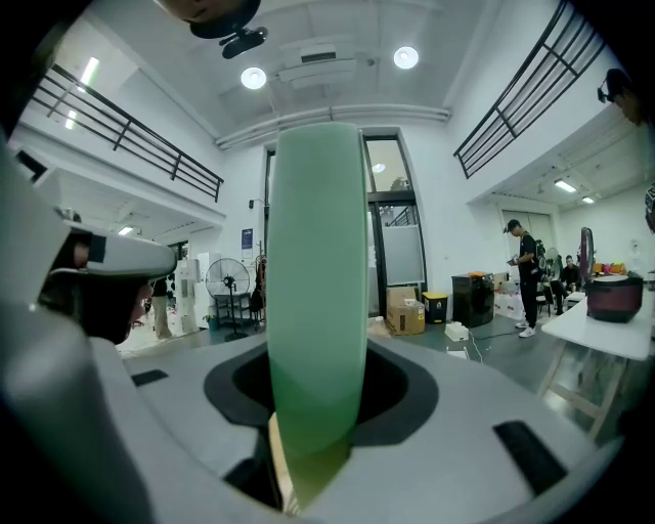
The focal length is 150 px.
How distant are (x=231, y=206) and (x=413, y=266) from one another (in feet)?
13.733

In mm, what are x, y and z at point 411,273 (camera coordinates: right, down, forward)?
(1698, 310, 2852)

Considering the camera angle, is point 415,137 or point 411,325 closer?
point 411,325

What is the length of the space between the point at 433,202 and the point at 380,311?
240.6cm

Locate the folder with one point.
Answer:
(316,288)

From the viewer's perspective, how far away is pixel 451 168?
8.303 feet

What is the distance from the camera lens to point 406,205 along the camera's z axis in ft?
9.718

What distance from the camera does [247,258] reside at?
9.854 ft

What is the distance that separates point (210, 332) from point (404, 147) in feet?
18.301

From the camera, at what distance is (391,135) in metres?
3.040

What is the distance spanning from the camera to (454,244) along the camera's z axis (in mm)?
2487

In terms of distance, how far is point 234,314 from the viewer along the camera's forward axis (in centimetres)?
268.3

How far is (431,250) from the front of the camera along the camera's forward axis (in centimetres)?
256.3

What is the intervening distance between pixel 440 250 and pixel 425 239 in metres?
0.353

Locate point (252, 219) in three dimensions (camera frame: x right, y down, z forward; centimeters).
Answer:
(-159.4, -82.8, 305.7)

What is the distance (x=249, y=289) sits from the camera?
9.583ft

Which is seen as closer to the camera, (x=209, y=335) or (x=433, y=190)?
(x=209, y=335)
